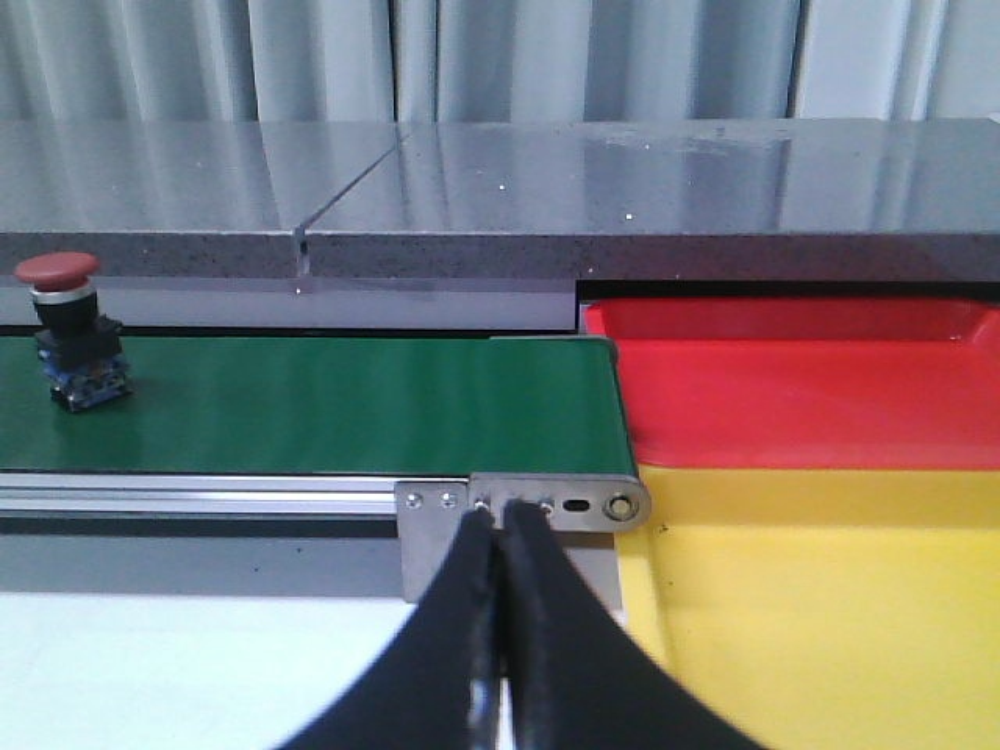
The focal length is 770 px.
fingertip-to-red button at x=53, y=272 lateral offset: 0.22 m left.
fingertip-to-yellow tray at x=821, y=605 lateral offset: 0.15 m right.
forward reach from the gripper tips to the yellow tray at x=821, y=605: 0.20 m.
Image vertical correction to aim the jaws at the yellow tray at x=821, y=605: Down.
sensor-to-red button at x=53, y=272 distance: 0.38 m.
